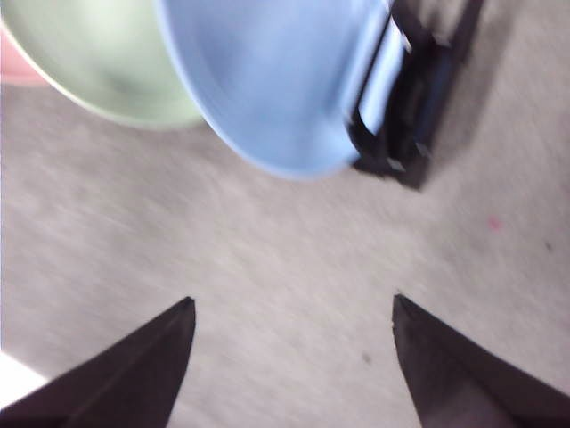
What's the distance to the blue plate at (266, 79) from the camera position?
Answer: 0.285 m
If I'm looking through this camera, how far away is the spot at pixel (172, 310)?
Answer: 0.110 m
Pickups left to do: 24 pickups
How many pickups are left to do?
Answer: 24 pickups
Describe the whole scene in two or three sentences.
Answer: Rounded dish-like items in blue, pale green and pink sit along the top of the view, with a glossy black object beside the blue one. They are on a grey surface that is mostly empty toward the middle. Two dark gripper fingers reach in from the bottom of the picture.
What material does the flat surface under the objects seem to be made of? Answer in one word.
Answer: Concrete
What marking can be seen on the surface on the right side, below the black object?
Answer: There is a small reddish-pink spot, with a few tiny dark specks around it.
